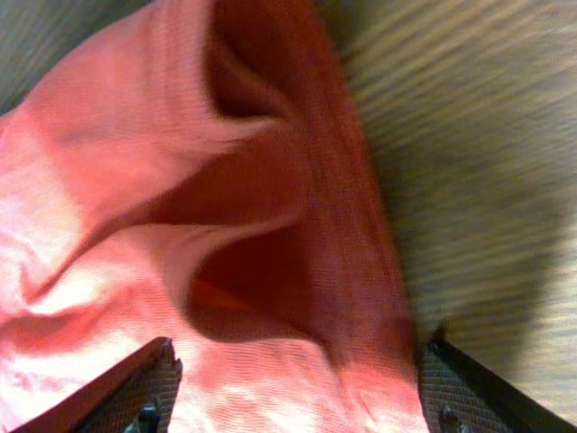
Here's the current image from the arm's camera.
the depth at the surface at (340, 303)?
3.7 in
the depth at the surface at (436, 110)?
2.9 in
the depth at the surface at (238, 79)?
3.1 in
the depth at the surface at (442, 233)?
3.3 in
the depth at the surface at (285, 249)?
3.7 in
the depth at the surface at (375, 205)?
3.4 in
